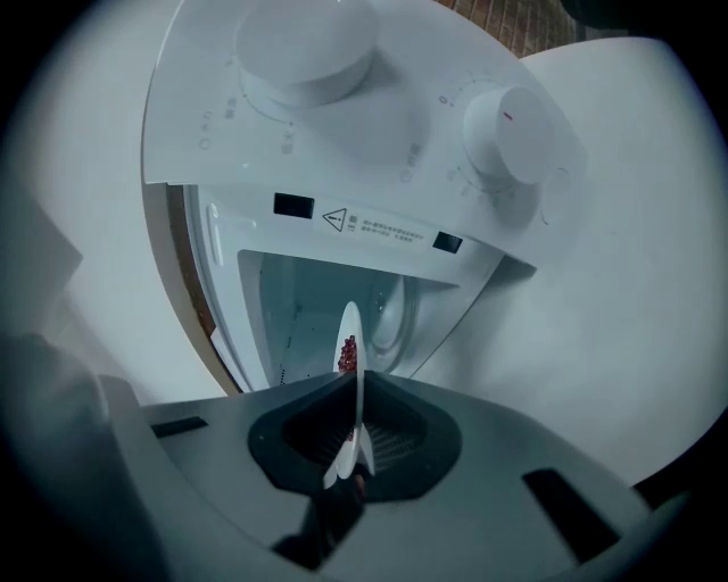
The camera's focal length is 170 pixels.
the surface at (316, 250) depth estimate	105 mm
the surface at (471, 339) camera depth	161 mm
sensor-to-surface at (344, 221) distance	96 mm
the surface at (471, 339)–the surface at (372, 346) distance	211 mm
